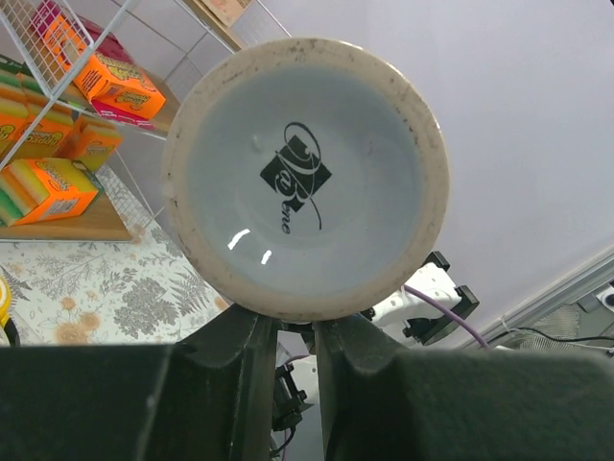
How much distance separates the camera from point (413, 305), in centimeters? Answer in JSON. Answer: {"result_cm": 45.1}
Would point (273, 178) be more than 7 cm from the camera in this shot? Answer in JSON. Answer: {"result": true}
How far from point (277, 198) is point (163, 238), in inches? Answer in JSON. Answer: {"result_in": 31.7}
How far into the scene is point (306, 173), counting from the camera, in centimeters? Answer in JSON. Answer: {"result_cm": 8.8}
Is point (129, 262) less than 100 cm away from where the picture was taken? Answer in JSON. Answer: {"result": true}
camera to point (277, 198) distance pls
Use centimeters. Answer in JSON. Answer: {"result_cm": 9.0}
